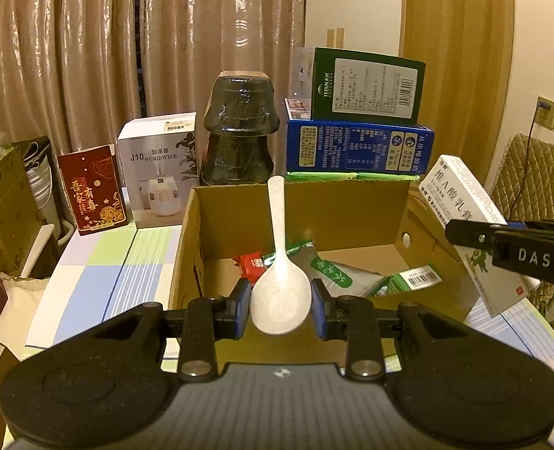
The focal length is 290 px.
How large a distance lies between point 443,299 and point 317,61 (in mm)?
384

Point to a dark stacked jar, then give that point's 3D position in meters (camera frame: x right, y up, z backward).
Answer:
(241, 131), at (-0.054, 0.142, -0.421)

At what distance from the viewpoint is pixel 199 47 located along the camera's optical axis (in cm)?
115.2

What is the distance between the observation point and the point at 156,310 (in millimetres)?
92

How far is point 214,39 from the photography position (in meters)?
1.164

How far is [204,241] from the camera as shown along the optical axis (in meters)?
0.427

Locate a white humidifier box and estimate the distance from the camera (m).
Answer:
[157, 169], 0.457 m

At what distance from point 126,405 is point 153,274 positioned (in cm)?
41.1

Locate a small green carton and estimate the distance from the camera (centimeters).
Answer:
(414, 278), 26.3 centimeters

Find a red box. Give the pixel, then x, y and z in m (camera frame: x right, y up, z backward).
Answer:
[93,189], at (-0.326, 0.061, -0.438)

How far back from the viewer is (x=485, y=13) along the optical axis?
521mm

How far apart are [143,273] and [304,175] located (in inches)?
12.68

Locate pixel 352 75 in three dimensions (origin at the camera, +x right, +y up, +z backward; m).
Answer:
(0.124, 0.245, -0.420)

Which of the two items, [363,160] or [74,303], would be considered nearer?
[74,303]

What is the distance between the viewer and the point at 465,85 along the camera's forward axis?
0.656m

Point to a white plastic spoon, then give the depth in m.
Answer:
(277, 271), 0.166 m

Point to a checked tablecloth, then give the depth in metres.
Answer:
(104,262), 0.430 metres

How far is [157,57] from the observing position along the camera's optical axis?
44.78 inches

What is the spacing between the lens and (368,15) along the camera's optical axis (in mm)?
667

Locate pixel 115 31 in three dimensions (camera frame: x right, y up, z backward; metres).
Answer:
(-0.782, 0.916, -0.995)

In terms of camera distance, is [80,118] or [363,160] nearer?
[363,160]

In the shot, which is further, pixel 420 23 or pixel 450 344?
pixel 420 23

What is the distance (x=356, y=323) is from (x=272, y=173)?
456 millimetres
